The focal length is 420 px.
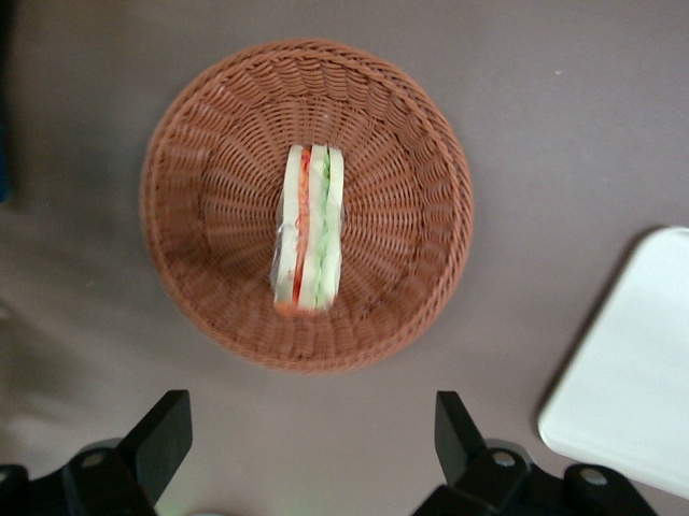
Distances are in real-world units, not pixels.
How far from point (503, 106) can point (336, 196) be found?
0.175 meters

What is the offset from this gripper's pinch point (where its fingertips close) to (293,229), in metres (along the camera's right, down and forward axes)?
(-0.030, -0.079, 0.167)

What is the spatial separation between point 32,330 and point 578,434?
0.625m

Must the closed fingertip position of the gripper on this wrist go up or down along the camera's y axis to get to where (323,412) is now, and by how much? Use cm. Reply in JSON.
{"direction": "down", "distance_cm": 11.8}

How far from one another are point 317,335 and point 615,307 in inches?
11.76

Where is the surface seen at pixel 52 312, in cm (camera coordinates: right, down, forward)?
(-33.3, 5.5, 46.8)

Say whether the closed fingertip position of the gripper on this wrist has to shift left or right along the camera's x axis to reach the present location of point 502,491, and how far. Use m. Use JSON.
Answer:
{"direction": "right", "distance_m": 0.046}

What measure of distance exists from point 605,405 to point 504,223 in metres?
0.231

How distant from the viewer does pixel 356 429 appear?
480mm

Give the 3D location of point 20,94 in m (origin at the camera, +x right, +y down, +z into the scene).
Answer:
(-0.318, -0.166, 0.406)

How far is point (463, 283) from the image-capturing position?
42.3 cm

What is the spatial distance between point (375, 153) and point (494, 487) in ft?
1.068

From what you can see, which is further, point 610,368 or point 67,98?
point 610,368

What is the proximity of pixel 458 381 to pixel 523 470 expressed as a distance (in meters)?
0.371

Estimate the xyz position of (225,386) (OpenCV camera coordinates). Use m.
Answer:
(-0.140, 0.141, 0.478)

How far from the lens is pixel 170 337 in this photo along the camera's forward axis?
466mm

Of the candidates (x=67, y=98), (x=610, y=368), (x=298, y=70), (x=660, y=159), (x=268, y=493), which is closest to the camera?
(x=298, y=70)

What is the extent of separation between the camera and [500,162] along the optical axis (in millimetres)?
390

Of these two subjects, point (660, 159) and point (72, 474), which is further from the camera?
point (660, 159)

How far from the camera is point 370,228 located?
0.400m

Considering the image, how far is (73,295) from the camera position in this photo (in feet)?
1.511

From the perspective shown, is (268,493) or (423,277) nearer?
(423,277)

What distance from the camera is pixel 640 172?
15.07 inches

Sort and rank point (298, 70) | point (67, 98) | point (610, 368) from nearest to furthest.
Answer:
point (298, 70)
point (67, 98)
point (610, 368)

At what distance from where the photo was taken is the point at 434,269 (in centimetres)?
37.7

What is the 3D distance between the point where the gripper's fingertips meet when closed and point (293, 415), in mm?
345

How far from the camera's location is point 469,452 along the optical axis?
112mm
